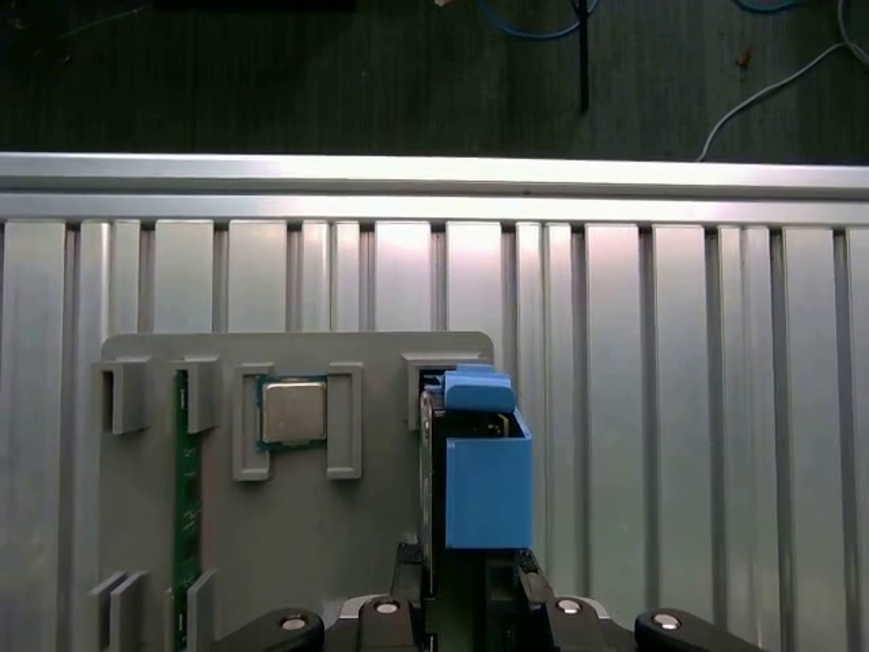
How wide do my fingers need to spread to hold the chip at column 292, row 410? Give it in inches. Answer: 1.3
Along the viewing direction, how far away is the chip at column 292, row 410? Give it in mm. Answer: 272
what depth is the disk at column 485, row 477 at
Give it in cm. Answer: 12.3
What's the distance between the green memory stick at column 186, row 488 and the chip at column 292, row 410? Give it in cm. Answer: 6.2
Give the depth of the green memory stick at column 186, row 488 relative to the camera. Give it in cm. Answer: 26.0
